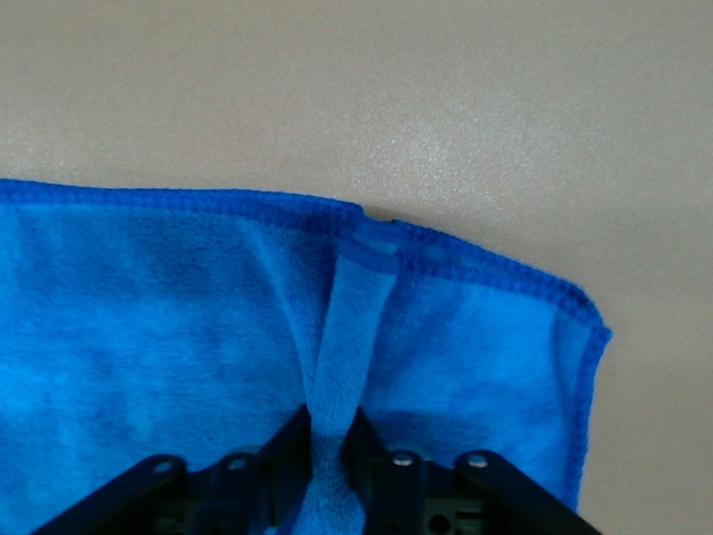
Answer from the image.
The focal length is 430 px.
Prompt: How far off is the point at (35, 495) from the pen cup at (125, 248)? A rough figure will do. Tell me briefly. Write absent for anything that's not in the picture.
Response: absent

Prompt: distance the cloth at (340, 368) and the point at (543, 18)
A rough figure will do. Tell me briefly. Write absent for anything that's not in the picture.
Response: 12 centimetres or so.

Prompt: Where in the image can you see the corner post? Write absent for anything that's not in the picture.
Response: absent

